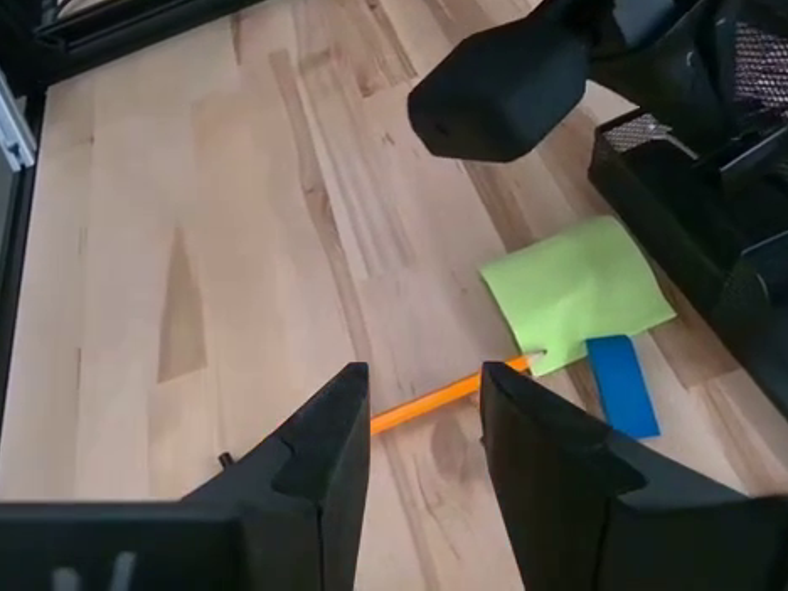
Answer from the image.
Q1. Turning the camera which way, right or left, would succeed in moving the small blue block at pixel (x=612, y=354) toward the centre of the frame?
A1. right

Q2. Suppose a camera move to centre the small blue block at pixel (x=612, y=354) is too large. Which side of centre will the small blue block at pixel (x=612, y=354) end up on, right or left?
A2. left

